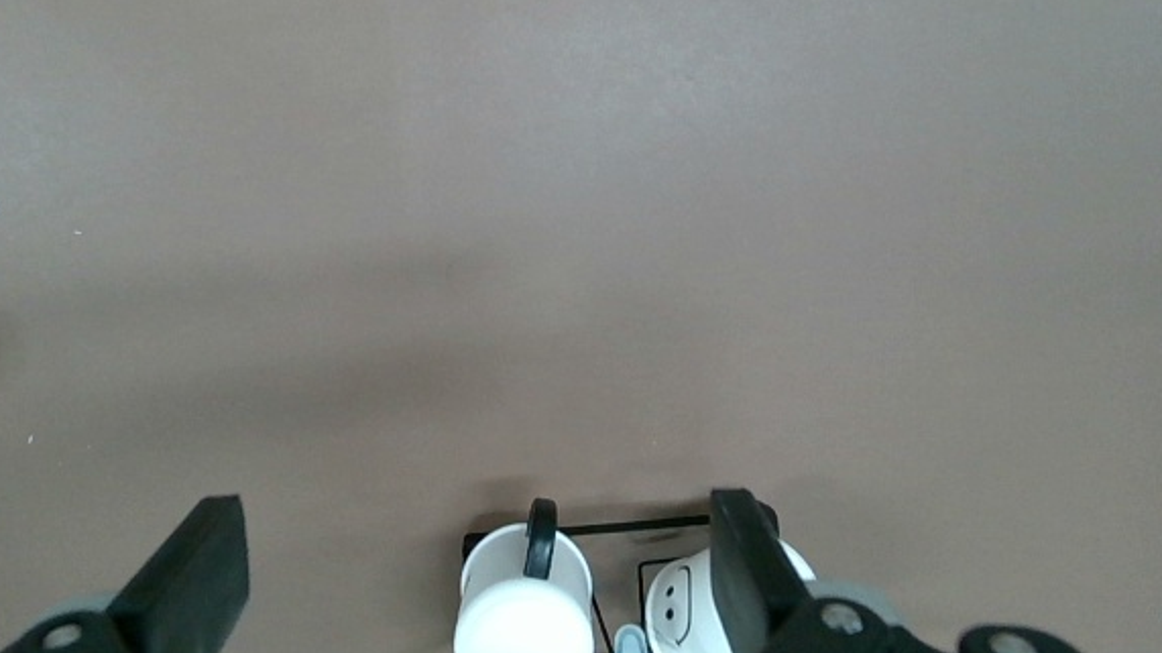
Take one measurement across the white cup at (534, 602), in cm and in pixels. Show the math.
True size ≈ 7.9 cm
Edges: (462, 602), (589, 602)
Size in pixels = 589 - 462 = 127 px
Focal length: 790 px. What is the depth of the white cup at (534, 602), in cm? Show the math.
Distance from the camera = focal length × true size / size in pixels = 790 × 7.9 / 127 = 49.1 cm
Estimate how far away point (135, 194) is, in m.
0.598
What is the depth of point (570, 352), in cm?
61.3
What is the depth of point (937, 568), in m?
0.634
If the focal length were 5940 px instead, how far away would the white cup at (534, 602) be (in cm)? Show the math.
Distance from the camera = focal length × true size / size in pixels = 5940 × 7.9 / 127 = 369.5 cm
